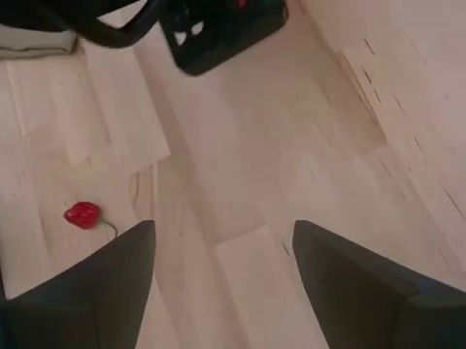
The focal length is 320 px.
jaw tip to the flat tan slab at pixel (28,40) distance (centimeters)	32
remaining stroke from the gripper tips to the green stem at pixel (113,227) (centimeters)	13
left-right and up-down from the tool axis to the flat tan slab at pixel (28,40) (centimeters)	left by 18, then up by 7
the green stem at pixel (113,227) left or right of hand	left
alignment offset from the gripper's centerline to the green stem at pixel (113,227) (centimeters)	left by 8, then down by 7
